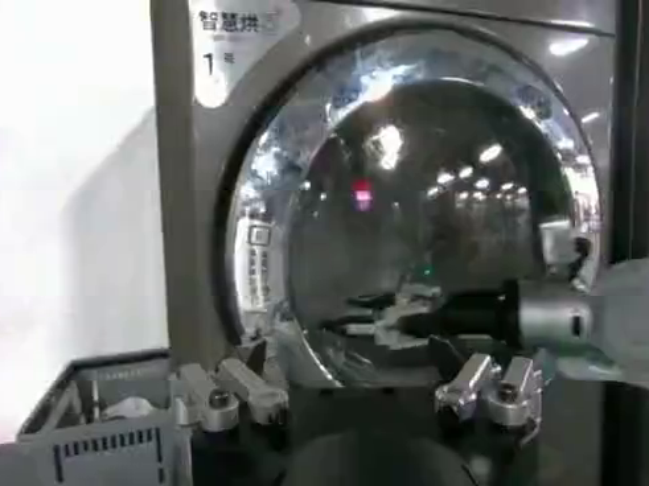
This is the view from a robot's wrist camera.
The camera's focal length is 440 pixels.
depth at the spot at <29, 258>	117.7 cm
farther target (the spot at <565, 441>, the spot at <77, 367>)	the spot at <77, 367>
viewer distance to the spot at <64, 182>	119.2 cm
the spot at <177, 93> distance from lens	50.5 cm
